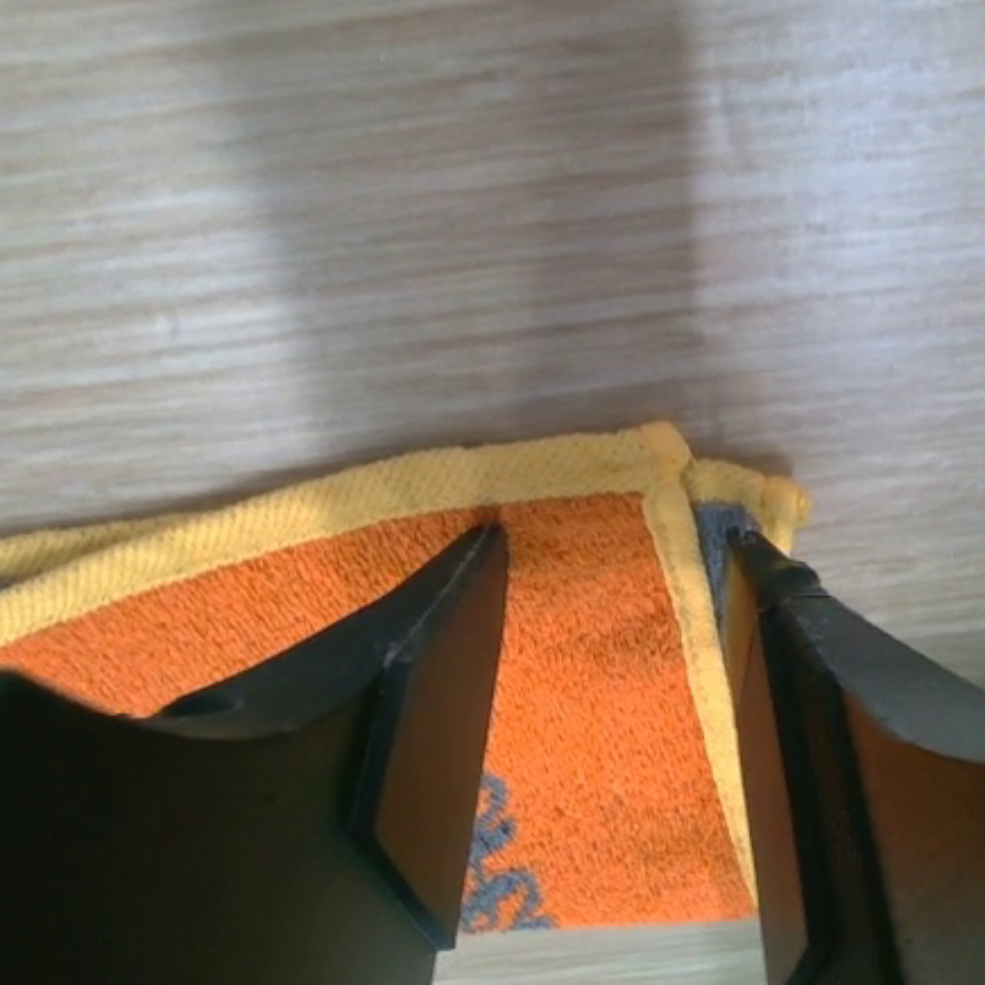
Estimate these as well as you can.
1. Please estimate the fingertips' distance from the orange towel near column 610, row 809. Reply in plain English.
Looks like 7.4 cm.
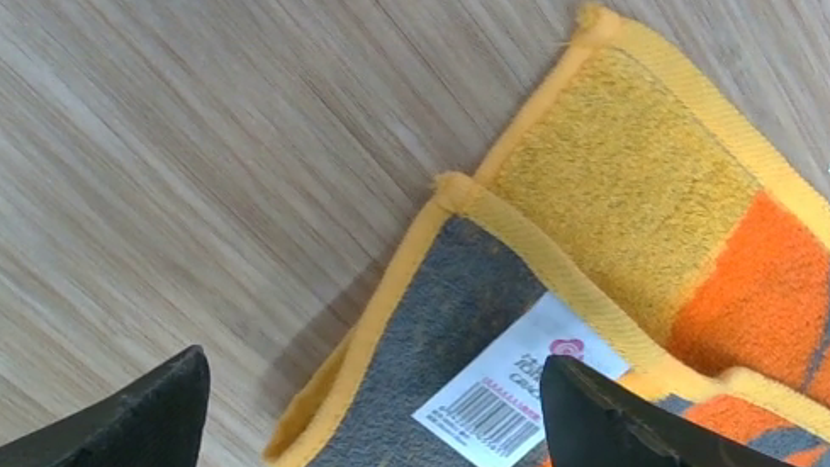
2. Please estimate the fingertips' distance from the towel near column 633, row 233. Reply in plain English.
Looks like 7.7 cm.
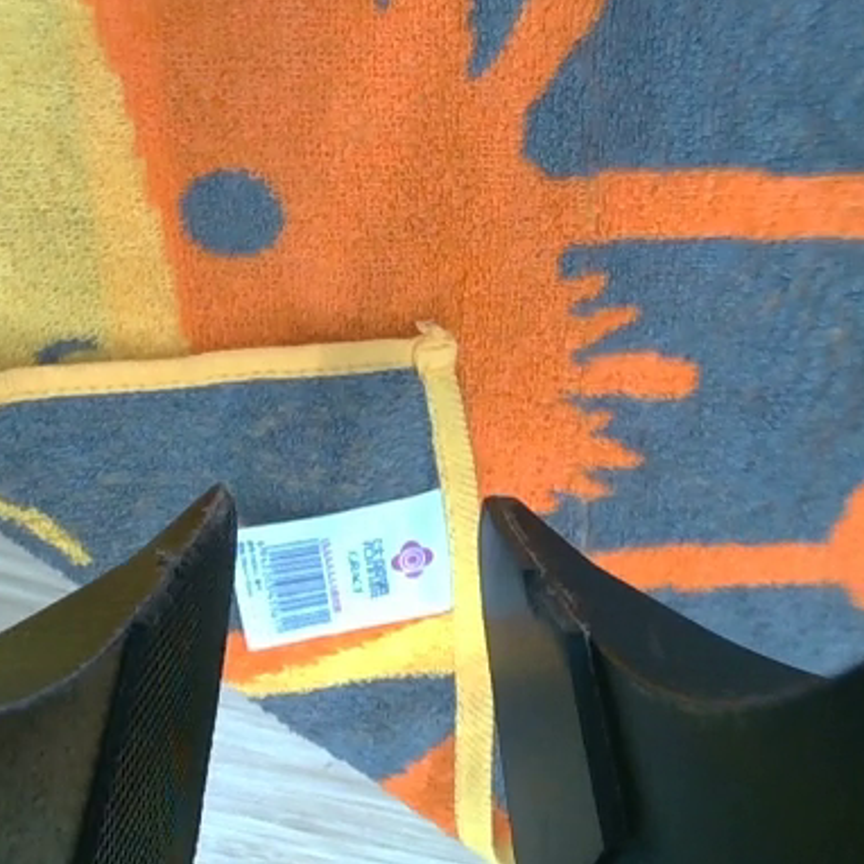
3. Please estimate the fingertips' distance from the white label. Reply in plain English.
Looks like 6.3 cm.
